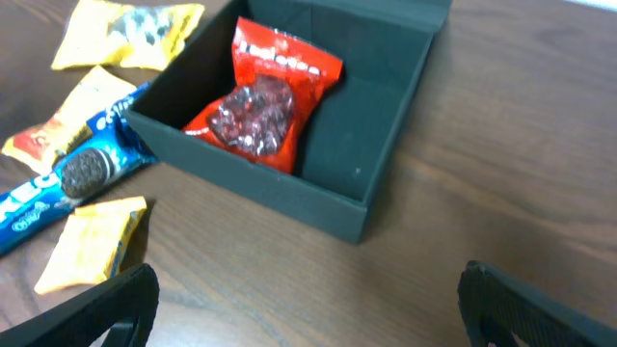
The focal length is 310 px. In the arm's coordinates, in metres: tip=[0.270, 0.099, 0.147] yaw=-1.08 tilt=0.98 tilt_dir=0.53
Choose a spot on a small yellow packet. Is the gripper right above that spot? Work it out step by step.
Small yellow packet: at (101, 223)
Where the gripper would land: (317, 332)
Error right in the image: about -0.174 m
Error up in the image: about 0.076 m
Image right, in the arm's axes = (cos(yaw), sin(yaw)) = (cos(-1.08), sin(-1.08)) = (0.471, -0.882)
Image up, in the arm's axes = (-sin(yaw), cos(yaw)) = (0.882, 0.471)
Move = error right * image right + error up * image up = -0.174 * (0.471, -0.882) + 0.076 * (0.882, 0.471) = (-0.015, 0.189) m
Target = tip + move = (0.270, 0.099) + (-0.015, 0.189) = (0.255, 0.288) m
Length of the move = sqrt((-0.015)^2 + 0.189^2) = 0.190 m
Lined up (within 0.02 m)? 0.190 >= 0.02, so no
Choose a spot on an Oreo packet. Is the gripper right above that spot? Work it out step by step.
Oreo packet: at (108, 157)
Where the gripper would land: (317, 332)
Error right in the image: about -0.180 m
Error up in the image: about 0.132 m
Image right, in the arm's axes = (cos(yaw), sin(yaw)) = (cos(-1.08), sin(-1.08)) = (0.471, -0.882)
Image up, in the arm's axes = (-sin(yaw), cos(yaw)) = (0.882, 0.471)
Move = error right * image right + error up * image up = -0.180 * (0.471, -0.882) + 0.132 * (0.882, 0.471) = (0.032, 0.221) m
Target = tip + move = (0.270, 0.099) + (0.032, 0.221) = (0.302, 0.320) m
Length of the move = sqrt(0.032^2 + 0.221^2) = 0.223 m
Lined up (within 0.02 m)? 0.223 >= 0.02, so no
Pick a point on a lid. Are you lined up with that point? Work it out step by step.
Lid: at (416, 13)
Where the gripper would land: (317, 332)
Error right in the image: about 0.096 m
Error up in the image: about 0.255 m
Image right, in the arm's axes = (cos(yaw), sin(yaw)) = (cos(-1.08), sin(-1.08)) = (0.471, -0.882)
Image up, in the arm's axes = (-sin(yaw), cos(yaw)) = (0.882, 0.471)
Move = error right * image right + error up * image up = 0.096 * (0.471, -0.882) + 0.255 * (0.882, 0.471) = (0.270, 0.035) m
Target = tip + move = (0.270, 0.099) + (0.270, 0.035) = (0.540, 0.134) m
Length of the move = sqrt(0.270^2 + 0.035^2) = 0.272 m
Lined up (within 0.02 m)? 0.272 >= 0.02, so no
